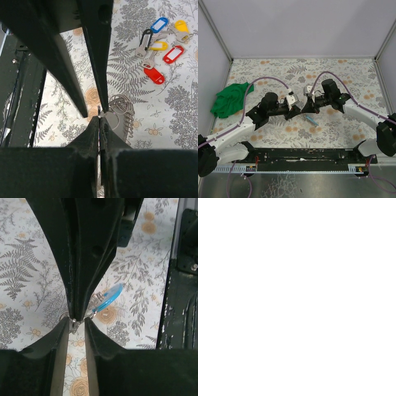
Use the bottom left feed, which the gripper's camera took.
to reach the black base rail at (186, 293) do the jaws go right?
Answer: yep
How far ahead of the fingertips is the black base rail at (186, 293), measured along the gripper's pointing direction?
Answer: 0.150 m
